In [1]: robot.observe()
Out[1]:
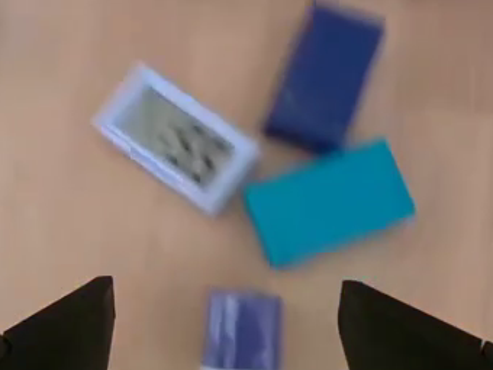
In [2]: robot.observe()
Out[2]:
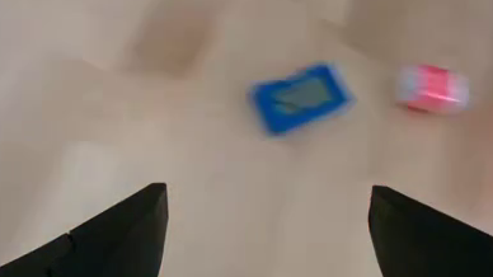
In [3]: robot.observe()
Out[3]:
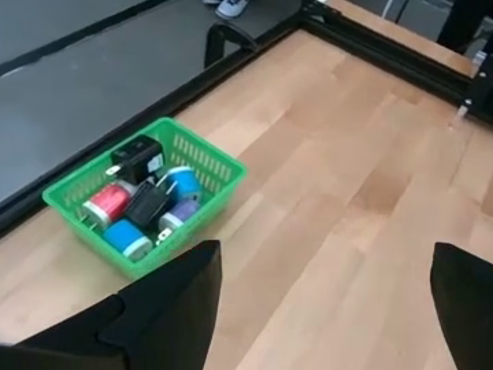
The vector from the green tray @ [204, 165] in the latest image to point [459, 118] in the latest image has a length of 0.432 meters.
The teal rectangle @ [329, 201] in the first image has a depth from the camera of 0.194 meters.
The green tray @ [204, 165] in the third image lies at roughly 0.471 meters from the camera.
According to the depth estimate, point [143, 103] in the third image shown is 1.855 meters from the camera.
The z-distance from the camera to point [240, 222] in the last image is 0.469 meters.
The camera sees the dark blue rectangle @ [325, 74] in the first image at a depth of 0.208 meters.
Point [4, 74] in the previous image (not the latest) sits 0.243 meters from the camera.
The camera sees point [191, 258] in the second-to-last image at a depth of 0.242 meters.
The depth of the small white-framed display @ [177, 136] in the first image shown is 0.209 meters.
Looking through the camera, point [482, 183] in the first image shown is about 0.221 meters away.
